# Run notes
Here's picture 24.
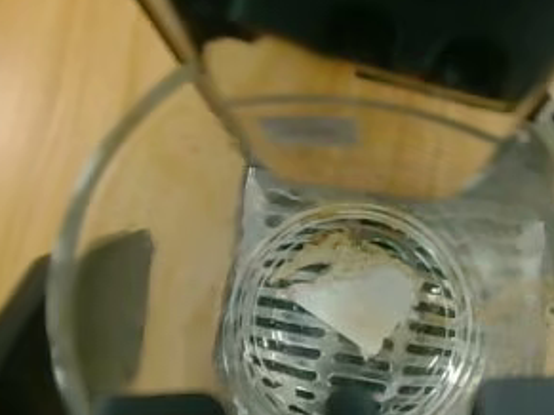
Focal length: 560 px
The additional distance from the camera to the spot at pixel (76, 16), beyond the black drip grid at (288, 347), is 7.7 cm.
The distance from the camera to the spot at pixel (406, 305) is 14.0 cm.
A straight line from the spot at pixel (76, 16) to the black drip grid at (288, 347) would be 14.8 cm long.
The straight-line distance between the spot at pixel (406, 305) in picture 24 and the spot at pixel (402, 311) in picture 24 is 0.2 cm.
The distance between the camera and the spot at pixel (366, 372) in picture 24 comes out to 14.1 cm.
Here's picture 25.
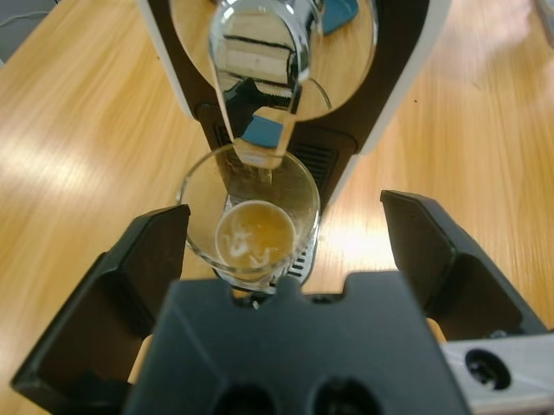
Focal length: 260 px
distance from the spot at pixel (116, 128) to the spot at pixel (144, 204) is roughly 9.8 cm
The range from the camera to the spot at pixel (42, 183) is 24.3 cm.
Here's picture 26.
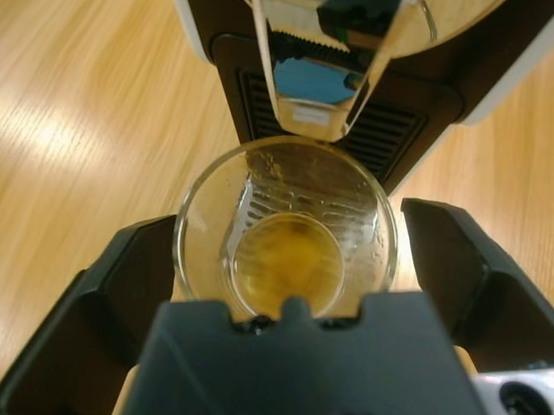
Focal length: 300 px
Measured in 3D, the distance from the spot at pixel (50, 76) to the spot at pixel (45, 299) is 18.3 cm.
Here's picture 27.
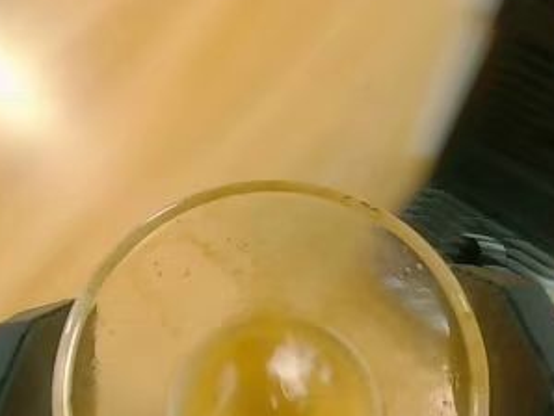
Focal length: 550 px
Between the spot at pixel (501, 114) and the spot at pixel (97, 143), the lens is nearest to the spot at pixel (501, 114).
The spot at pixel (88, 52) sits 34.2 cm from the camera.
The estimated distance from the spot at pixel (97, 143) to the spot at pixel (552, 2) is 22.1 cm.
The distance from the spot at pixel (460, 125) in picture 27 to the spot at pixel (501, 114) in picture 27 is 1.8 cm.
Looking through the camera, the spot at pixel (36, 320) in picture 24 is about 8.9 cm away.
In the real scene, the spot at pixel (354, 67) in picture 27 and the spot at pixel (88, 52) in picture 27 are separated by 15.3 cm, point to point.
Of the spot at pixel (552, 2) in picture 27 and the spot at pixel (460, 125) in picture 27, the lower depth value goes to the spot at pixel (552, 2) in picture 27.
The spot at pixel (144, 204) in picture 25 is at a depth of 24.1 cm.
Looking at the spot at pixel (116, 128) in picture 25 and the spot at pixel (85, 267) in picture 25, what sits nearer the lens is the spot at pixel (85, 267) in picture 25.
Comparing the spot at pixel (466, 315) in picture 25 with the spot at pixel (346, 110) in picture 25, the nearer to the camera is the spot at pixel (466, 315) in picture 25.
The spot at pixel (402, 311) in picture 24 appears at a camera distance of 14.0 cm.
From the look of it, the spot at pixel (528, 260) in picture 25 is 24.3 cm from the camera.
